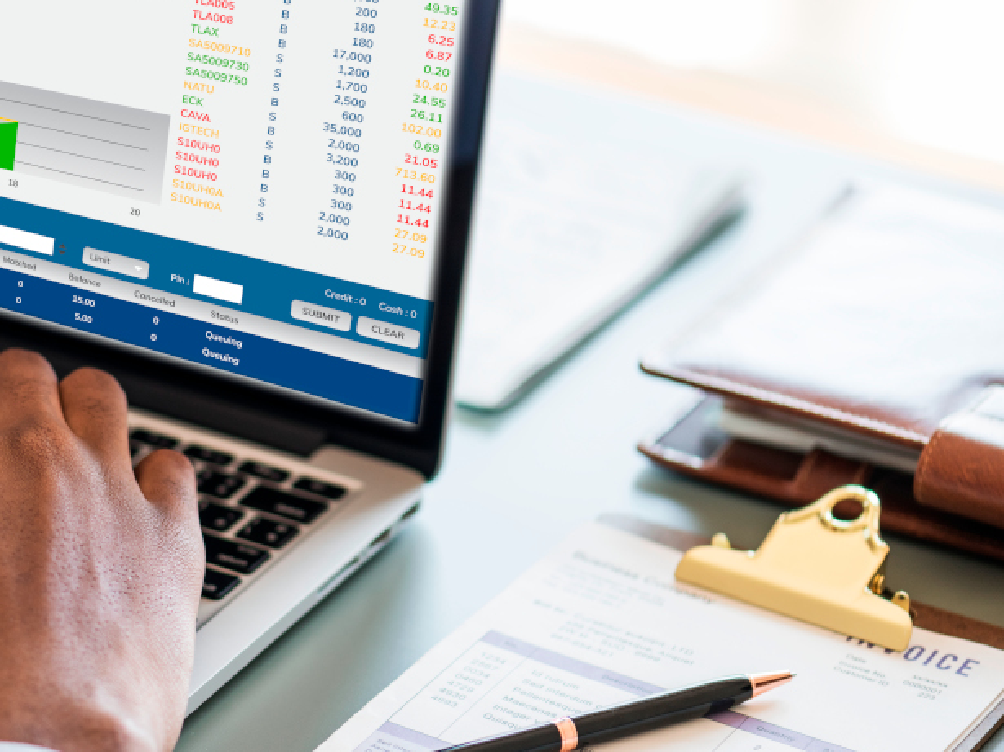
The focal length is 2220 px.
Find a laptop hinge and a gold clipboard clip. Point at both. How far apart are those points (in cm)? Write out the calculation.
Laptop hinge: at (4, 338), depth: about 80.8 cm
Gold clipboard clip: at (813, 571), depth: about 71.7 cm
Gap across the image: about 28.4 cm
Depth gap = 80.8 - 71.7 = 9.1 cm
Straight-line distance = sqrt(gap across the image^2 + depth gap^2) = sqrt(28.4^2 + 9.1^2) = 29.8 cm
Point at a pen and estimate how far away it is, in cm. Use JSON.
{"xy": [577, 733], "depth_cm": 64.6}
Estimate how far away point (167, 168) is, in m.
0.757
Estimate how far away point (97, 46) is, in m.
0.756
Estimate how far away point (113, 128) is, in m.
0.759
